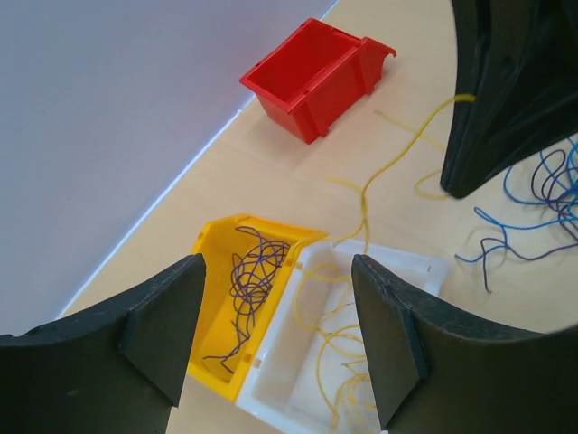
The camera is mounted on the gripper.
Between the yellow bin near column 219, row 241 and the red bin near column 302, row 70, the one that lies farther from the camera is the red bin.
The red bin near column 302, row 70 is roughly one hundred sixty-four millimetres across.
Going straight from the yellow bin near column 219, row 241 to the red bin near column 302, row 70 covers three hundred three millimetres.
